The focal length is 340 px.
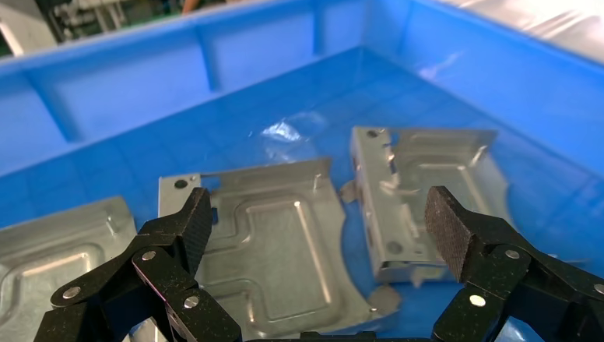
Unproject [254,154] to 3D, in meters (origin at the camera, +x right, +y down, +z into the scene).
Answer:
(-0.039, -0.013, 0.277)

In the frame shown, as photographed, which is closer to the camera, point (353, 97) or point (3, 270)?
point (3, 270)

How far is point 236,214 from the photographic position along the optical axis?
0.748 ft

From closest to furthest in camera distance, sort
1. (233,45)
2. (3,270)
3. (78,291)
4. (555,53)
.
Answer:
(78,291), (3,270), (555,53), (233,45)

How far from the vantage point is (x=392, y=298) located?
194 mm

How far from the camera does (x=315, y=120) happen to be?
12.11 inches

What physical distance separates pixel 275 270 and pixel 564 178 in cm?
22.7

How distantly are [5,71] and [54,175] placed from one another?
0.080 meters

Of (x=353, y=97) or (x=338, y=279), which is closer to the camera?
(x=338, y=279)

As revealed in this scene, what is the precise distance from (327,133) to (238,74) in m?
0.108

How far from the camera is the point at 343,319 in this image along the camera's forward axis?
0.184 meters

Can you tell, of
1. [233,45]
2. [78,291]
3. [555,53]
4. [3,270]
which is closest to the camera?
[78,291]

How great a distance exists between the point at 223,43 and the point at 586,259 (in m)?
0.310

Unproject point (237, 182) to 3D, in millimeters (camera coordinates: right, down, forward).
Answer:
(-45, 8, 232)

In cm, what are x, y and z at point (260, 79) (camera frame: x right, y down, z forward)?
(-4.3, -9.4, 34.6)

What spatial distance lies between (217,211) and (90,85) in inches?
5.71

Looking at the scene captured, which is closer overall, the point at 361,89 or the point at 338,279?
the point at 338,279

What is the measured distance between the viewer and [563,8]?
47.7 cm

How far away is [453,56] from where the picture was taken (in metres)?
0.307

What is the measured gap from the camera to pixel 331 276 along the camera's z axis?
0.200 m

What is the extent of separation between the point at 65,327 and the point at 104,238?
153 mm

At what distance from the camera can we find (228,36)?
297mm

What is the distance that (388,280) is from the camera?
19.8cm
